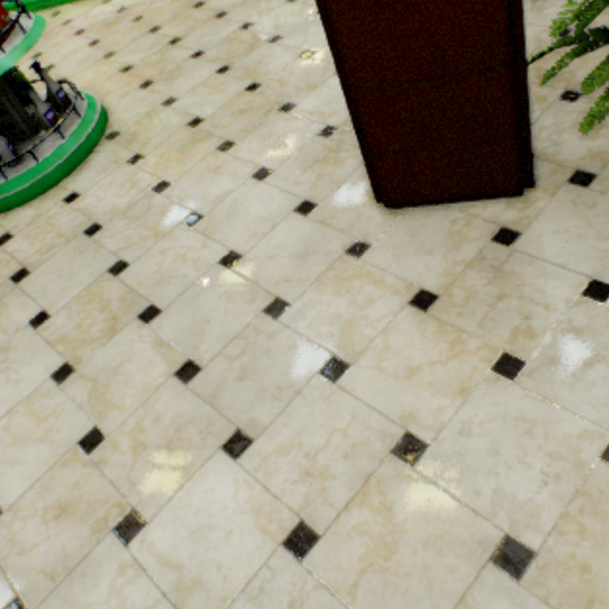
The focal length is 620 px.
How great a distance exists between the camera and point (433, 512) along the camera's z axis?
1.87 meters

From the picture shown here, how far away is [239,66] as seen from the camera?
4.24m

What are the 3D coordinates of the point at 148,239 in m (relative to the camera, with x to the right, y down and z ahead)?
(-0.80, -0.34, 3.23)

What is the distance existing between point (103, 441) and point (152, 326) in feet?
1.82

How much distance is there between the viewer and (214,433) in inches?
90.8

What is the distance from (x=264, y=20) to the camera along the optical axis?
4631 millimetres

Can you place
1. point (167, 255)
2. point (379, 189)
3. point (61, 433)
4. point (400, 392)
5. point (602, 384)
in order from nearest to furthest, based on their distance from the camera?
point (602, 384) < point (400, 392) < point (61, 433) < point (379, 189) < point (167, 255)

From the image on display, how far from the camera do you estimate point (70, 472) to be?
240cm

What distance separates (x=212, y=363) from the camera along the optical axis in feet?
8.31

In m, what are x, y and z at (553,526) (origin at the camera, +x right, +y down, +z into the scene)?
(0.70, 0.62, 1.73)

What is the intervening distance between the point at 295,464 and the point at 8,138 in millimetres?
3240

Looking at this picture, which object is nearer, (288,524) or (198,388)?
(288,524)

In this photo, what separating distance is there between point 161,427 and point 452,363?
3.66 ft

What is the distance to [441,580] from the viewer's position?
1740mm

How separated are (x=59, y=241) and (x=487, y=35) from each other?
250 centimetres

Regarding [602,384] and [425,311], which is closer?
[602,384]

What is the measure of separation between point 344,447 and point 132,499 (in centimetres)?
77

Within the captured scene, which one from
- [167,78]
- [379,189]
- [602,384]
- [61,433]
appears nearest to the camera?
[602,384]

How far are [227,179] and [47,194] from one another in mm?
1270

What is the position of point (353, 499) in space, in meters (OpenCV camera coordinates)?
(0.16, 0.61, 1.97)

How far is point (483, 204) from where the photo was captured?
104 inches

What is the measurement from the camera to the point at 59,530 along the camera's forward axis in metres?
2.25

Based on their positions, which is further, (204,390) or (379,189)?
(379,189)
